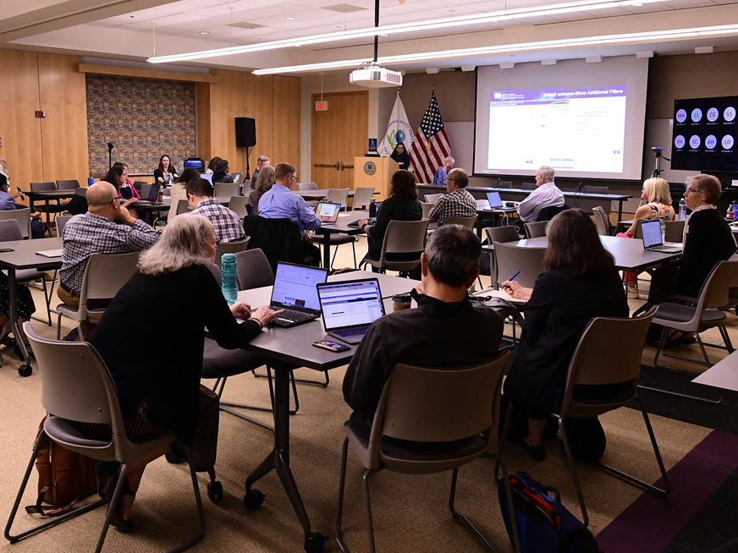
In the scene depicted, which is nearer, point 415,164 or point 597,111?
point 597,111

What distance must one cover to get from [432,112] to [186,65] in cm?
486

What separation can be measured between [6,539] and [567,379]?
2.35m

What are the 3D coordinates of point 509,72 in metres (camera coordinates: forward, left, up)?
(13.19, -2.48, 3.64)

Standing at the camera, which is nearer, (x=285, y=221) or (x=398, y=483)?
(x=398, y=483)

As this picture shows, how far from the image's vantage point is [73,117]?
12.5 meters

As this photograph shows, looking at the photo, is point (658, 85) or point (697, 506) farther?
point (658, 85)

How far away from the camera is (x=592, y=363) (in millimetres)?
3022

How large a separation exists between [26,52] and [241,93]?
4.42 m

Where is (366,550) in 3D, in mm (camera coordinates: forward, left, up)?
(2733, 9, -1058)

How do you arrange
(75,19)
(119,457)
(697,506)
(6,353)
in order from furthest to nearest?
1. (75,19)
2. (6,353)
3. (697,506)
4. (119,457)

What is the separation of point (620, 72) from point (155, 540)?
37.0 ft

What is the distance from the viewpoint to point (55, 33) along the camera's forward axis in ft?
37.3

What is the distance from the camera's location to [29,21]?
891 cm

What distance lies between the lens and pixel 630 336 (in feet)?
9.98

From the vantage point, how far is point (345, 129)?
16.0 meters

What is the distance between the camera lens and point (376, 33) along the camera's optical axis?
851cm

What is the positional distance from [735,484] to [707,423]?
82cm

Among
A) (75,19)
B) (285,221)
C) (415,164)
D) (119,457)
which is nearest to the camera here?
(119,457)

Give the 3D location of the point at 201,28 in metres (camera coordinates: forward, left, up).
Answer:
(11.93, 2.81, 4.13)

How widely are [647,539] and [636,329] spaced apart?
32.9 inches

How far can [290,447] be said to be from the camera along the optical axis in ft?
11.9

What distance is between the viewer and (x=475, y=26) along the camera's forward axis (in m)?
11.6
